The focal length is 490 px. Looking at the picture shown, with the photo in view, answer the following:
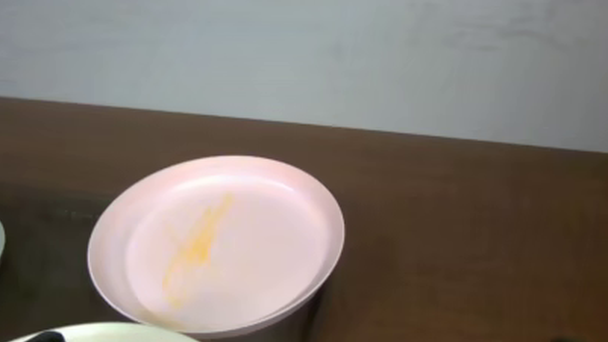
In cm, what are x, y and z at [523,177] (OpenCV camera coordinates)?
(23.9, 0.7, 53.2)

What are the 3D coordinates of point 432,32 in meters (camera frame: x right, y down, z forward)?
(0.148, -0.159, 0.566)

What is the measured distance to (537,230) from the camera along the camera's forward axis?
1.443 ft

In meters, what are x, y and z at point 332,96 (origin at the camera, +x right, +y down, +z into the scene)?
(0.037, -0.094, 0.621)

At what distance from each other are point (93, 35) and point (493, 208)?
1.731 feet

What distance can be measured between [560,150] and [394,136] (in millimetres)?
199

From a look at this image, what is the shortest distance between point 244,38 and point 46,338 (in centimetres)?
55.3

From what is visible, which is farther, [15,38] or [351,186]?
[15,38]

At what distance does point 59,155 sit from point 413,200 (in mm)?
387

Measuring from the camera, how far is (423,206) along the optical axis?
0.471m

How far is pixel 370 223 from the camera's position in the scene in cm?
44.4

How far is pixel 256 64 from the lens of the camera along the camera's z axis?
0.618 meters

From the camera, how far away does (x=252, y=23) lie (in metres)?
0.594

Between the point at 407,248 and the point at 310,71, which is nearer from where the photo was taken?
the point at 407,248

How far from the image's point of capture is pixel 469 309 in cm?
34.7

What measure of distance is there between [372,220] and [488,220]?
0.356 ft

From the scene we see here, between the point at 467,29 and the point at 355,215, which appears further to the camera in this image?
the point at 467,29

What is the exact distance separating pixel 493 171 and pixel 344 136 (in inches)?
7.03

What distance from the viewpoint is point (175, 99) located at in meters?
0.660

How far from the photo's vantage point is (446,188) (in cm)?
50.6

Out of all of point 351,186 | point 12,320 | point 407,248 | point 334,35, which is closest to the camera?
point 12,320

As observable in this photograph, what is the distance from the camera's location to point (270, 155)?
0.558m

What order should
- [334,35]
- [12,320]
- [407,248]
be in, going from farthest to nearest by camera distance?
[334,35], [407,248], [12,320]
